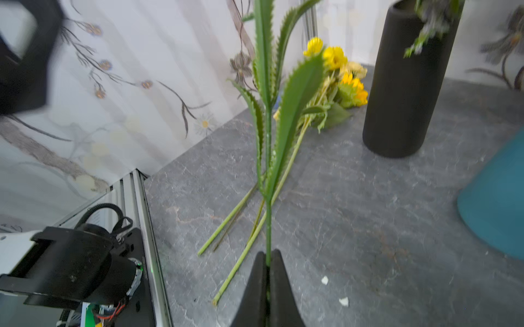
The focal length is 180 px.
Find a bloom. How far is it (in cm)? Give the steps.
Location: (335, 60)
Endpoints: (328, 47), (339, 67)
Apparent size = √((339 − 328)² + (67 − 47)²) = 23 px
Physical size ≈ 5.1 cm
Depth = focal length × physical size ÷ apparent size = 180 × 5.1 ÷ 23 = 39.9 cm
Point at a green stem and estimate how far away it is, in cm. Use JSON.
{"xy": [230, 278], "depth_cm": 28.8}
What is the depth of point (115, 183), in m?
0.551
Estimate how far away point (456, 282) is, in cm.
21.8
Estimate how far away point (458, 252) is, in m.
0.234
